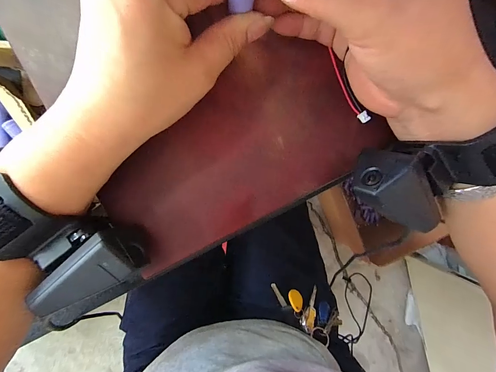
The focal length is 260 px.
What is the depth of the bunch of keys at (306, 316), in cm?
39.9
